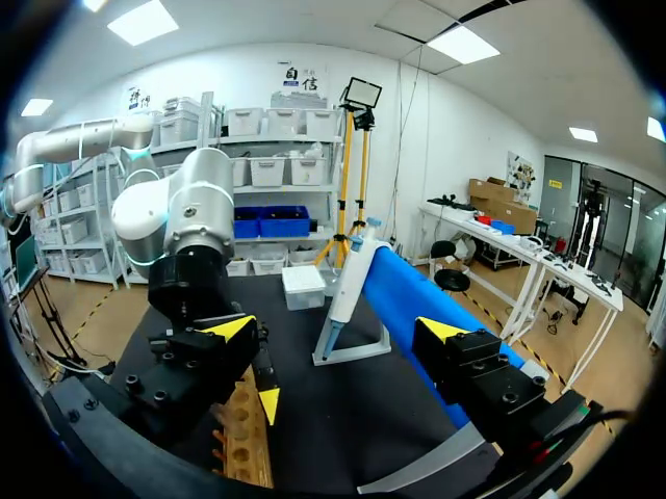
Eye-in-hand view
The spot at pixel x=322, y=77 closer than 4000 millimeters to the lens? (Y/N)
Y
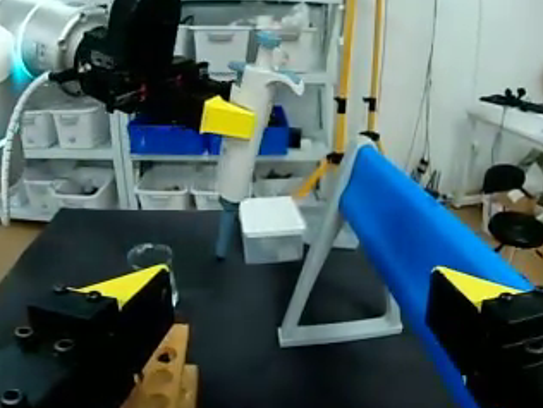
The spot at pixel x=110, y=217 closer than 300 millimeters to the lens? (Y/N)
N
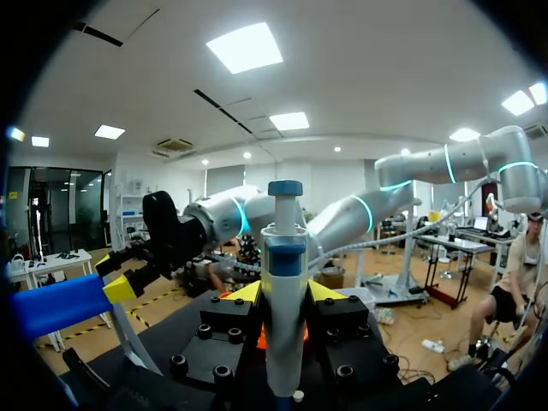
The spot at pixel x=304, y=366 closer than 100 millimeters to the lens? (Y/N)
N
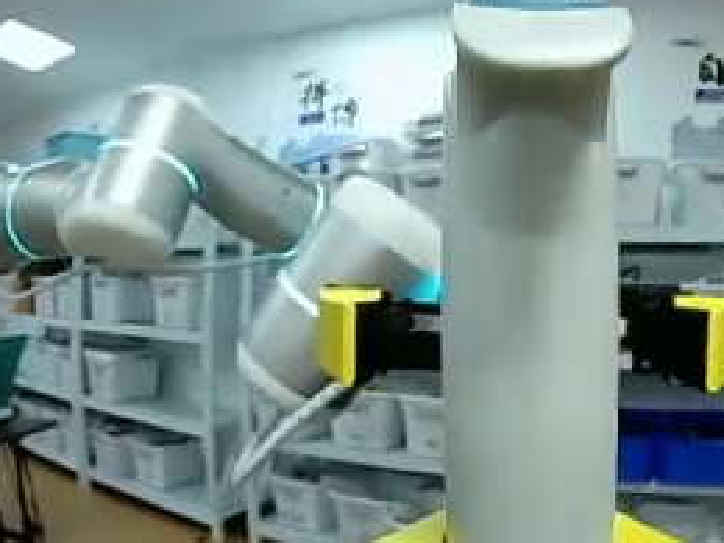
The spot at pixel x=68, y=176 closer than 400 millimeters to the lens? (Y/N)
N
